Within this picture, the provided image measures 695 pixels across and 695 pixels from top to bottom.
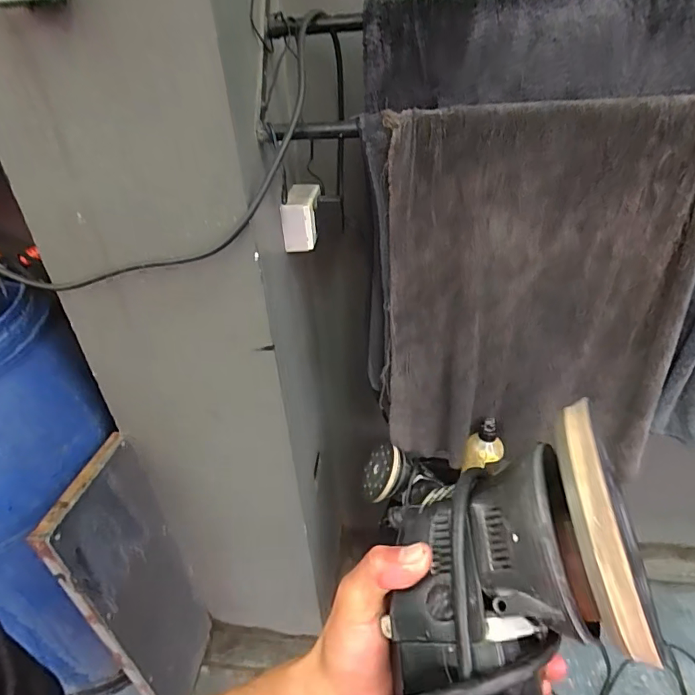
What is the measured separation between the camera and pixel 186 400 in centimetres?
74.5

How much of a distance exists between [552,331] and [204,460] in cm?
60.0

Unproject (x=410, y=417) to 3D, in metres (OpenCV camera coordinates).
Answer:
(0.109, 0.122, 0.824)

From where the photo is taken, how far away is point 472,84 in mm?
638

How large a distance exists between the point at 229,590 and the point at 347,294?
2.209 ft

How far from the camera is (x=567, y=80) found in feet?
2.12

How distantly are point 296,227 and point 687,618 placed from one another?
139.3 cm

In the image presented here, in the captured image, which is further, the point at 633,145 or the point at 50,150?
the point at 633,145

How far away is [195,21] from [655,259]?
0.61m

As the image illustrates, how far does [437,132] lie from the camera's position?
0.59 metres

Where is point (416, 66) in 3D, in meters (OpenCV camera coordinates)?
(0.093, -0.375, 0.634)

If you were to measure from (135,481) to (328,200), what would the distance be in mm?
579

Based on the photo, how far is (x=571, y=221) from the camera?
636 mm

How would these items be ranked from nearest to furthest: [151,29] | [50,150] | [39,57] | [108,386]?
[151,29] → [39,57] → [50,150] → [108,386]

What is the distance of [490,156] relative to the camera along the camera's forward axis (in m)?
0.60

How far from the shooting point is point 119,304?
2.083 ft

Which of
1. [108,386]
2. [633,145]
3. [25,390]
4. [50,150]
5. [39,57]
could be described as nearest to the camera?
[39,57]

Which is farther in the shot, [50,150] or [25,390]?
[25,390]

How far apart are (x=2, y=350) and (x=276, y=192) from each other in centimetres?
43.2

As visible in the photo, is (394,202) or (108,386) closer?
(394,202)

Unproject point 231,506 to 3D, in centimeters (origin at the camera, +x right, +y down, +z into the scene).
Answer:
(-21.6, 29.5, 88.0)

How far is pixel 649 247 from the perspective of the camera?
2.082 ft

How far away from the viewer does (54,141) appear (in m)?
0.52
